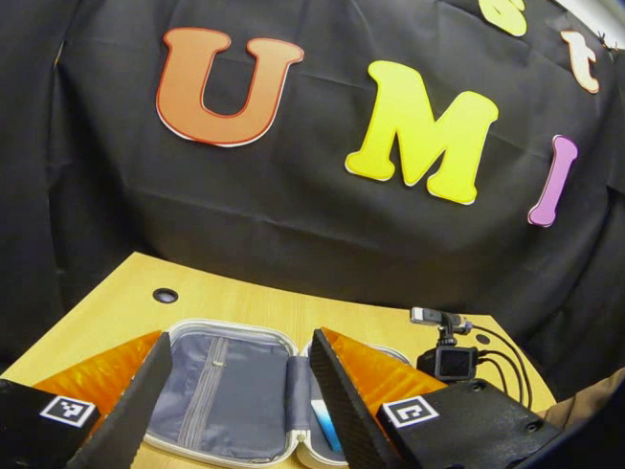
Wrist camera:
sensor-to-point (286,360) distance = 17.3 inches.
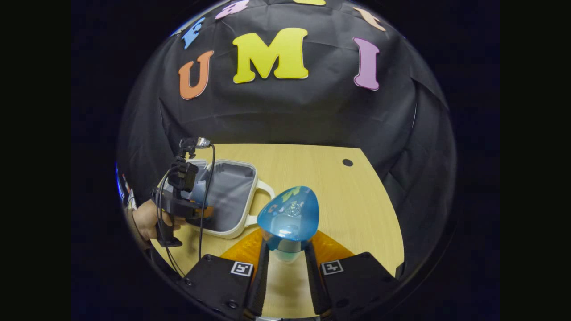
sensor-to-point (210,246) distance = 13.6 inches.
